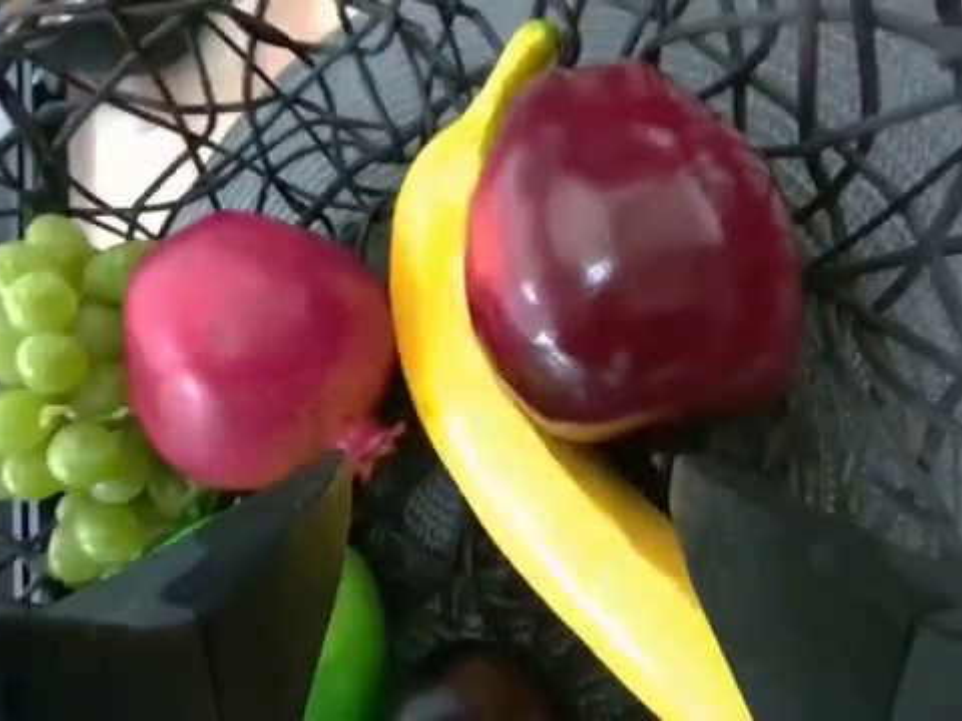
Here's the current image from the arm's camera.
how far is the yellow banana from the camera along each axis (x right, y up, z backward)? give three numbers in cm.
2.9, -3.8, -15.1
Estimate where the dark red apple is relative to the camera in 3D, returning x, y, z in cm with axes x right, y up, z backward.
3.4, 1.8, -12.2
